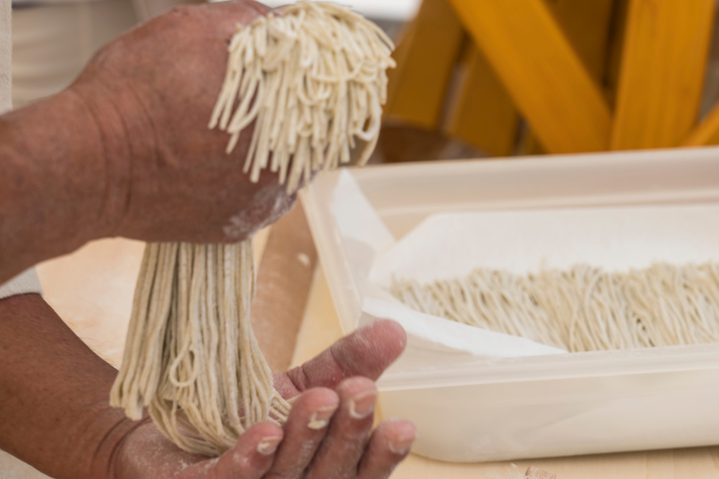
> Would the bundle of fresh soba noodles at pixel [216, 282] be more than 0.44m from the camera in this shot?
Yes
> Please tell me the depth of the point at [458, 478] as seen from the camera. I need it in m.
0.84m
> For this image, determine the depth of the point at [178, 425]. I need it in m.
0.67m
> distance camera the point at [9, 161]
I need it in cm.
55cm
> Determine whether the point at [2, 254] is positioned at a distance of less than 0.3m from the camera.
No
